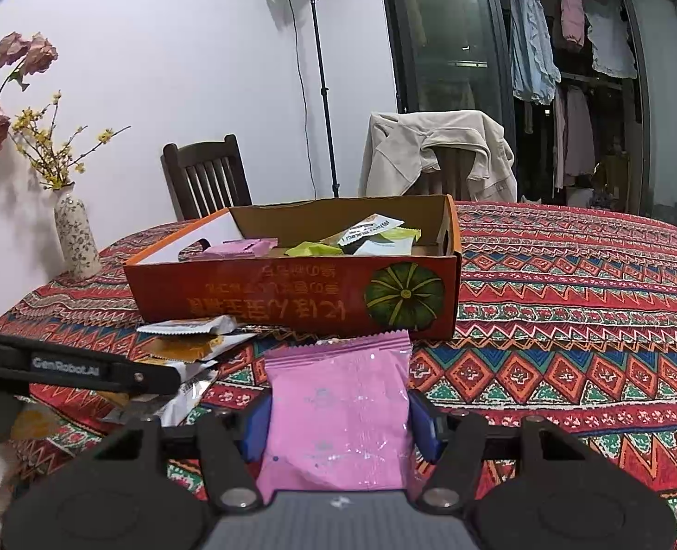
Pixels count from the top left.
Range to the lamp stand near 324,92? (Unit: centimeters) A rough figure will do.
172
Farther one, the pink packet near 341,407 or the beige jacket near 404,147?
beige jacket
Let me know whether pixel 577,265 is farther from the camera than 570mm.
No.
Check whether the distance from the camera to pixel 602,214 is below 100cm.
Yes.
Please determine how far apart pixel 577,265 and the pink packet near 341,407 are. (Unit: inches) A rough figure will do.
15
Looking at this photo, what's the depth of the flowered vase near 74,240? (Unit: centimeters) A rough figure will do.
52
